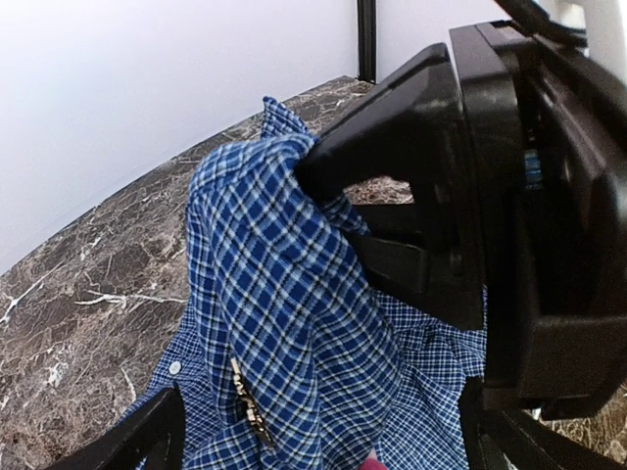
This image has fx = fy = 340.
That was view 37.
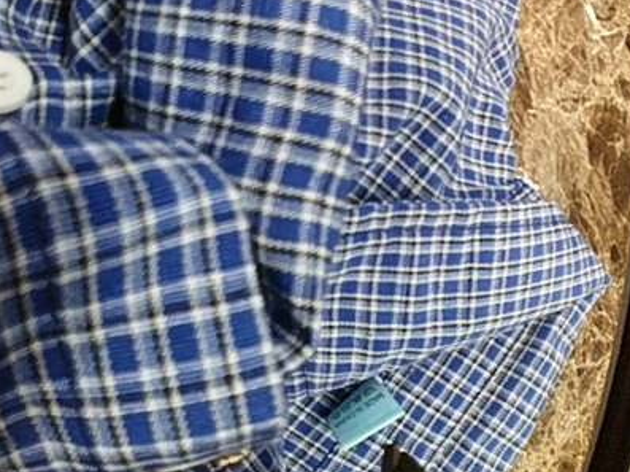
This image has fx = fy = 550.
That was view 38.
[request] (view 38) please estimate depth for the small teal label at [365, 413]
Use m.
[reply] 0.144
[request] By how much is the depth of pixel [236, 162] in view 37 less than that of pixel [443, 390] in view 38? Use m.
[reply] 0.069
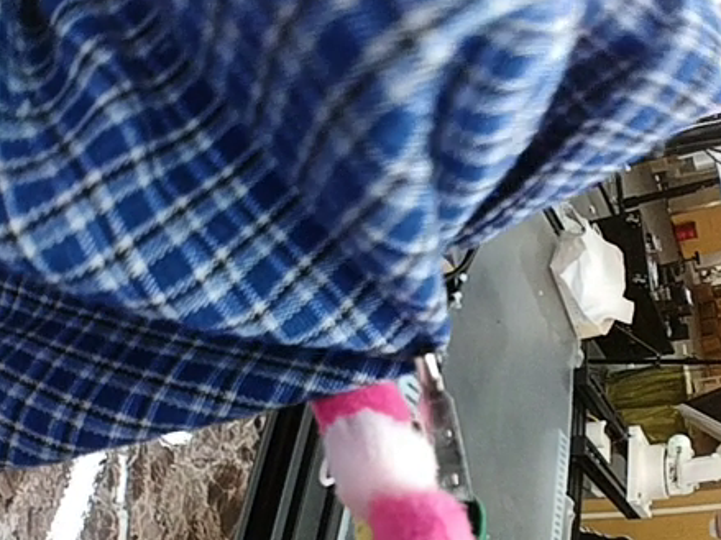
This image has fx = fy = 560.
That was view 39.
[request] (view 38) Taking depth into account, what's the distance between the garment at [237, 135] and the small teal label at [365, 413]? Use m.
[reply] 0.097
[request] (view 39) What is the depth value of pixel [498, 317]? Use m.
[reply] 0.626
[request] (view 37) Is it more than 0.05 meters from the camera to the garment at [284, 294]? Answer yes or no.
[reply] yes
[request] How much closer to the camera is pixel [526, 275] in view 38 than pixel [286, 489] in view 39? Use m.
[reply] 0.182
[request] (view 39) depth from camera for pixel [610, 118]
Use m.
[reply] 0.062
